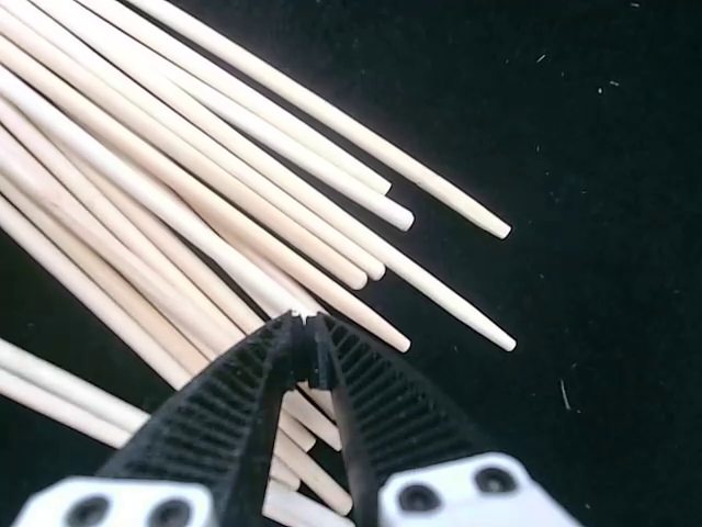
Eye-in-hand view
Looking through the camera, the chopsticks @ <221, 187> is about 5.4 inches away.
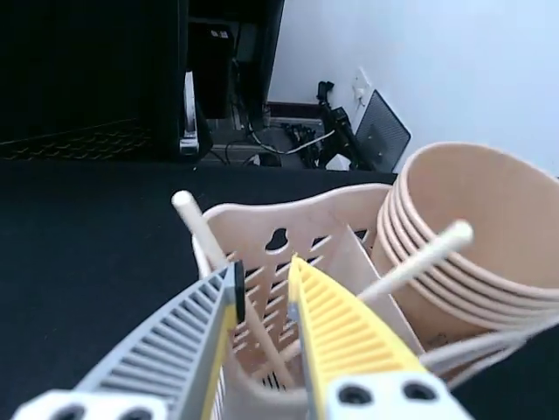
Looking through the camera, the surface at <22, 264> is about 11.8 inches away.
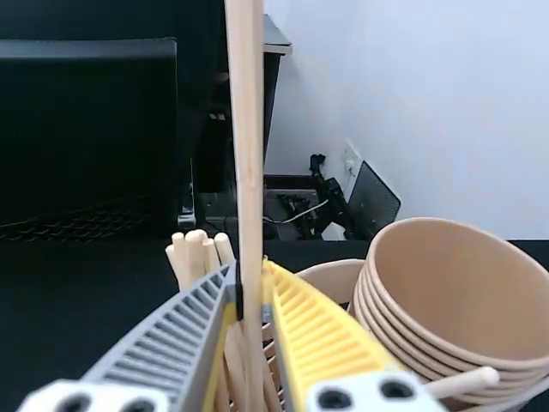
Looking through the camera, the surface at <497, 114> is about 34.5 inches away.
